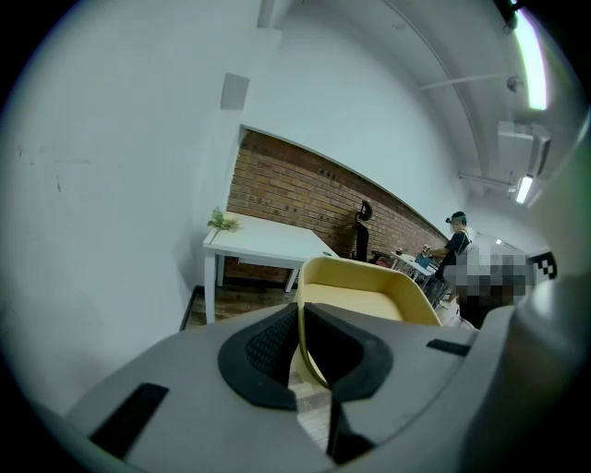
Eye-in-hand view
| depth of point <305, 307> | 0.10 meters. |
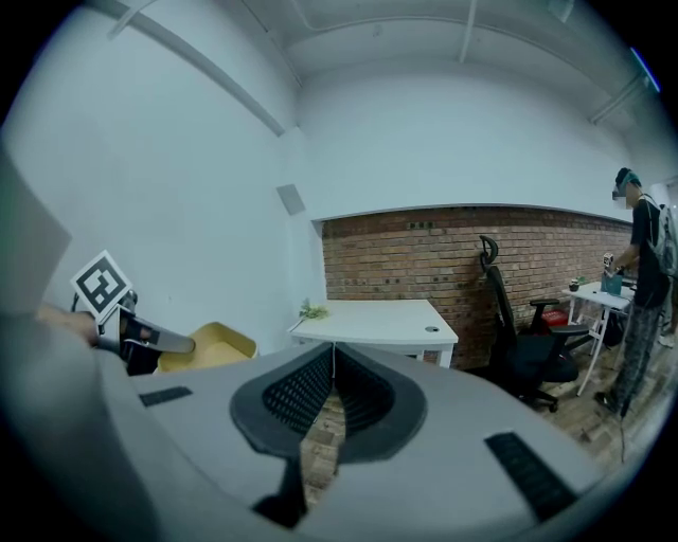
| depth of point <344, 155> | 1.07 meters. |
